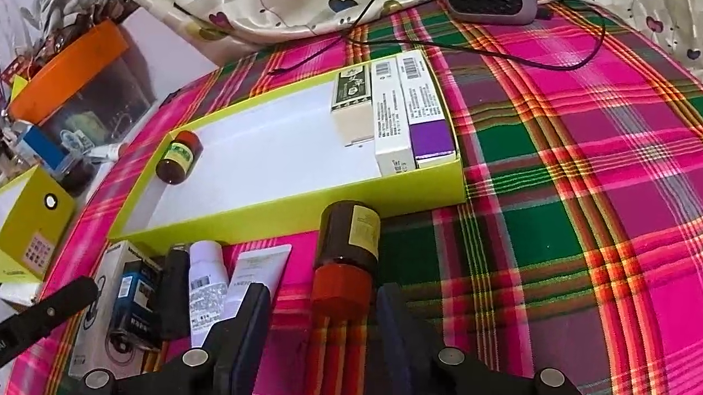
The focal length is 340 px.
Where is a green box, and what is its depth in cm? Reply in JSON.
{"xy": [37, 226], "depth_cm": 34.4}
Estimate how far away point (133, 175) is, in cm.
40.2
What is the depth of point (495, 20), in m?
0.314
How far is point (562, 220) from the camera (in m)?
0.150
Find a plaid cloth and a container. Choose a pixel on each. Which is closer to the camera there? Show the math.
Plaid cloth: at (607, 246), depth ≈ 12.8 cm
Container: at (346, 259), depth ≈ 15.4 cm
Compare the depths: 12.8 < 15.4
Closer: plaid cloth
